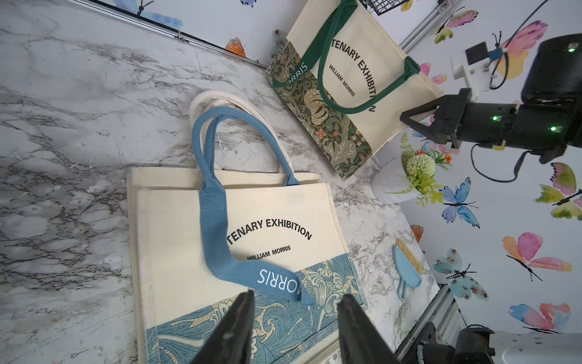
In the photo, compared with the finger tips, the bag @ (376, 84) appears higher.
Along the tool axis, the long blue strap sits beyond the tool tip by 15.0 centimetres.
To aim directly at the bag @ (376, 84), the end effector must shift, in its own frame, up.
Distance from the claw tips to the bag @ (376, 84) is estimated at 40.2 centimetres.
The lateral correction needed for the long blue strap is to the left.
